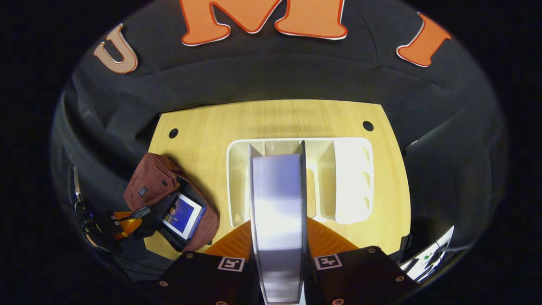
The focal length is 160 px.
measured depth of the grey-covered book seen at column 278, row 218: 10.3 centimeters
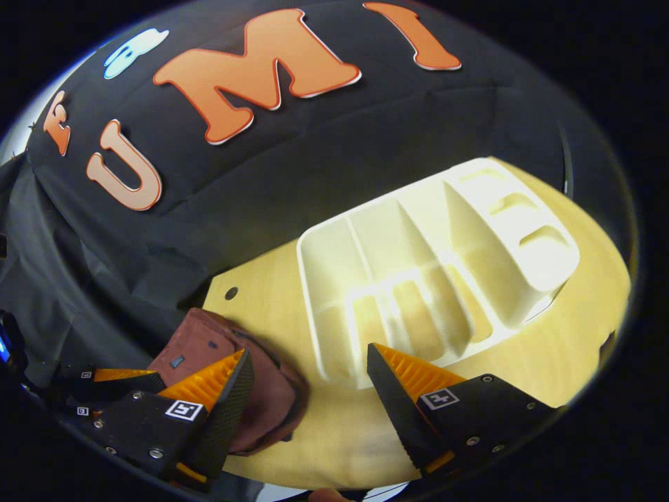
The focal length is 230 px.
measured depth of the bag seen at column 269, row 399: 27.7 centimeters
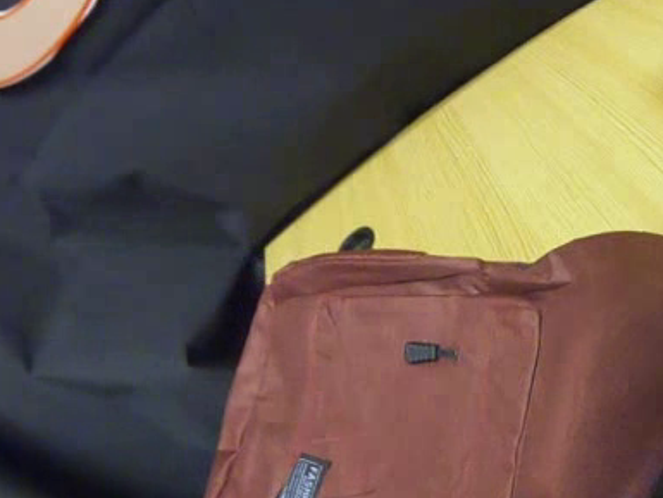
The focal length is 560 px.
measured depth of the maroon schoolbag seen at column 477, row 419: 25.4 centimeters
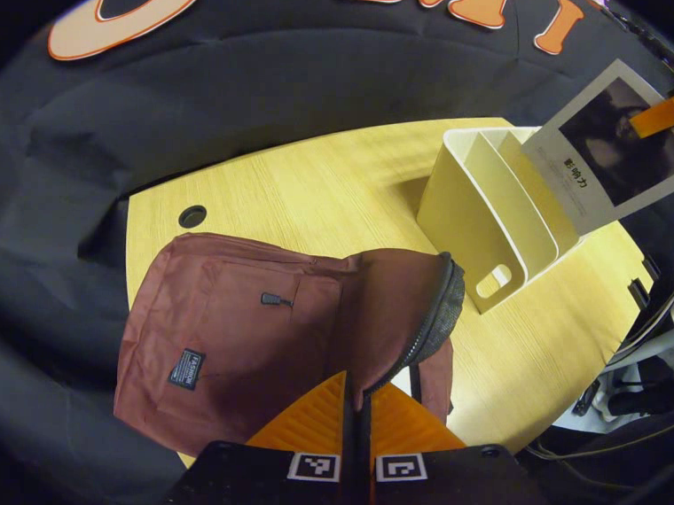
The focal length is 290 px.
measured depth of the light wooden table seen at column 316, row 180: 26.1 centimeters
